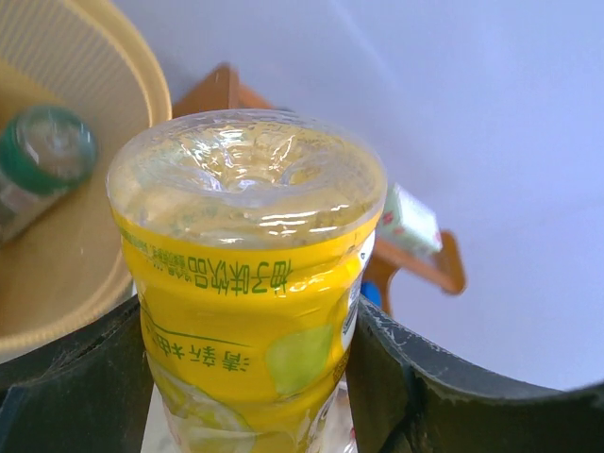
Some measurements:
Query: what is distance of the point at (530,48) to the camera
A: 41.8 cm
B: 15.8 cm
C: 25.7 cm
Result: A
Query: The point at (306,361) and the point at (430,152): which one is nearer to the camera?
A: the point at (306,361)
B: the point at (430,152)
Result: A
Query: How far is the point at (202,257) to the point at (530,48)?
A: 45.8 cm
B: 91.4 cm
C: 364.0 cm
D: 182.4 cm
Result: A
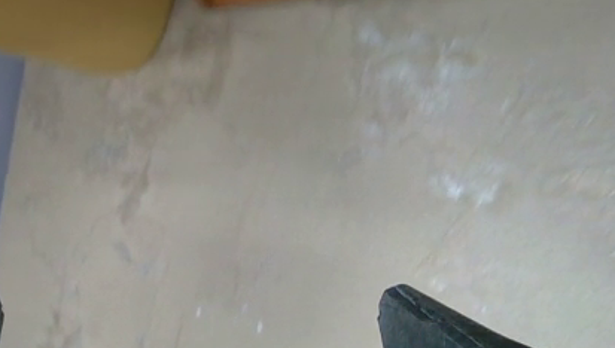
Query: what is distance of the point at (349,192) to the camera
A: 23.9 cm
B: 33.7 cm
C: 47.6 cm
D: 67.3 cm
Result: C
Query: The point at (504,253) and the point at (46,14): which one is nearer to the camera?
A: the point at (504,253)
B: the point at (46,14)
Result: A
Query: How far is the point at (6,17) to the point at (504,253)?
A: 314.1 cm
B: 42.9 cm
C: 83.4 cm
D: 161.8 cm
Result: B
